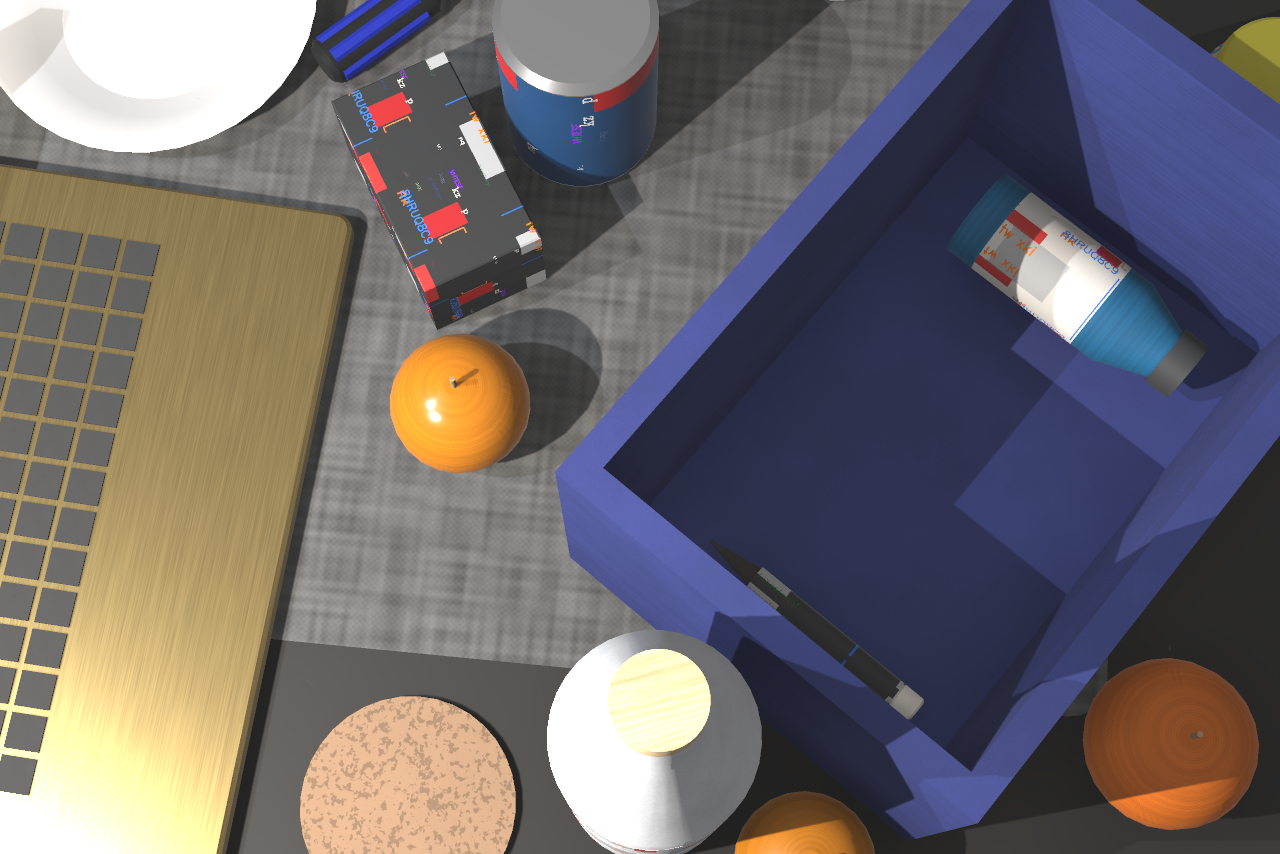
- distance from camera to the box @ (441, 189)?
- about 82.9 centimeters
- Give the depth of the bottle @ (1074, 285) relative to the camera.
- about 83.0 centimeters
- Give me the depth of the can @ (578, 84).
- about 78.6 centimeters
- Has point (251, 6) got more than 200 centimeters of space between it and the camera?
- no
- What's the camera's distance to point (129, 20)?
- about 90.9 centimeters
- How far apart are the can @ (578, 84) and the box @ (441, 189) in real space, point to point?
- about 8.7 centimeters
